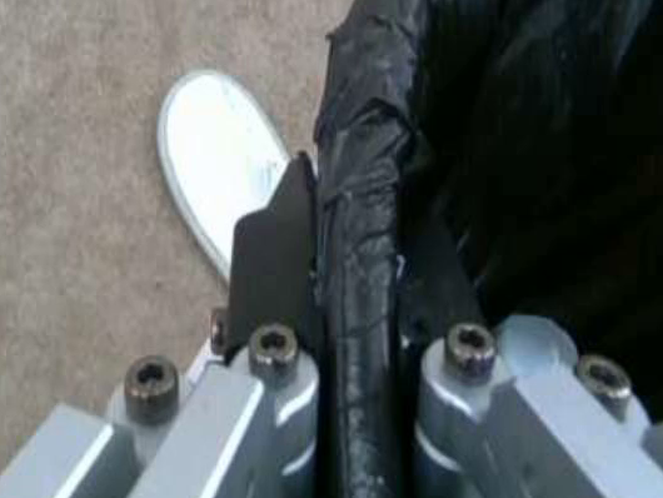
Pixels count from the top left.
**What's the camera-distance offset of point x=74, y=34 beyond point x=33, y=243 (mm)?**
About 92 mm.

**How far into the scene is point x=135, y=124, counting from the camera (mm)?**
Close to 537 mm.

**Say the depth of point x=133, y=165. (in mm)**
Close to 520 mm.

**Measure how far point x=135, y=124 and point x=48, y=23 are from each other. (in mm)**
Somewhere around 123 mm.

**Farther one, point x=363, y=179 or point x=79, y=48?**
Point x=79, y=48 sits farther back.

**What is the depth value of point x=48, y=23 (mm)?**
556 mm, roughly.

